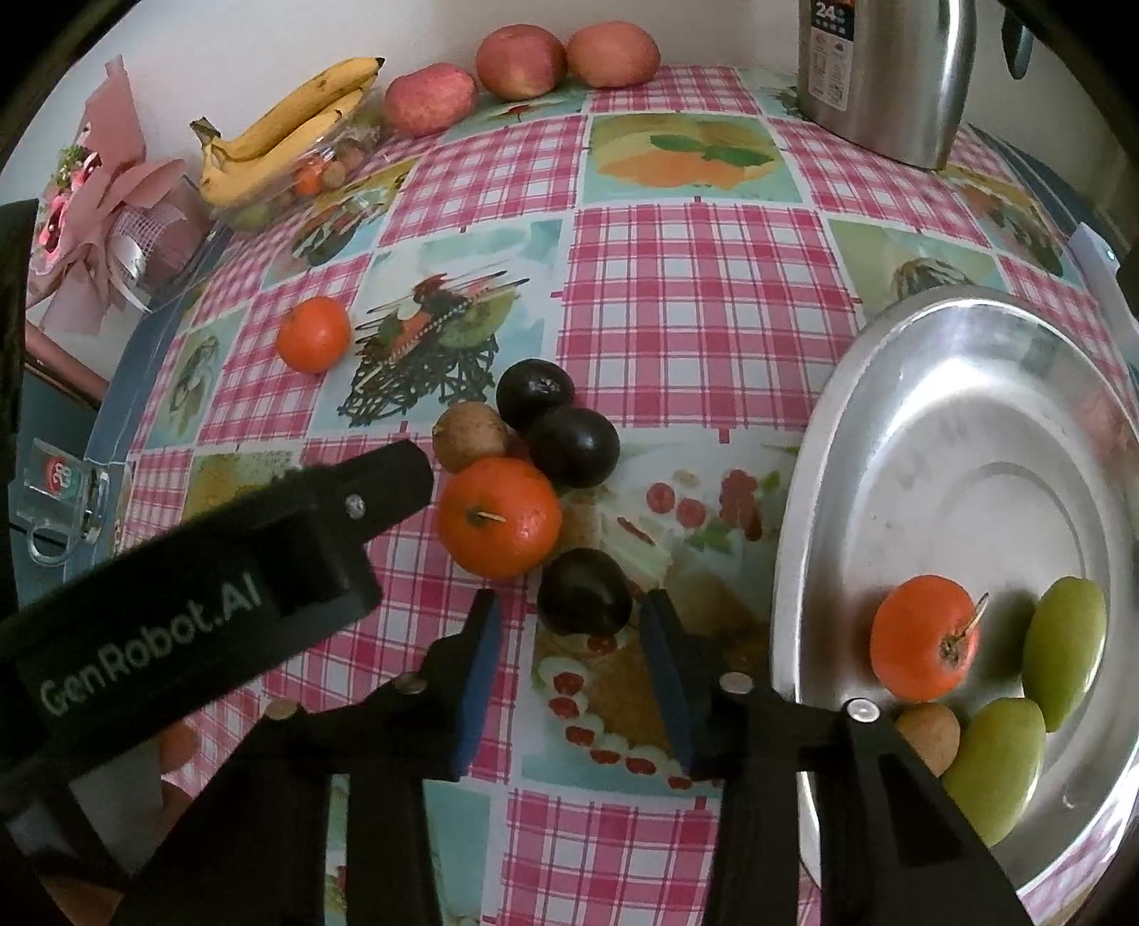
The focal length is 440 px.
To slide the orange located at (500,512) away from the tangerine located at (923,635), which way should I push it, right or left, from the camera's view? left
Tap the tangerine located at (923,635) on its right side, camera view. Does the tangerine located at (923,635) end up closer or farther, relative to the orange located at (500,512)? closer
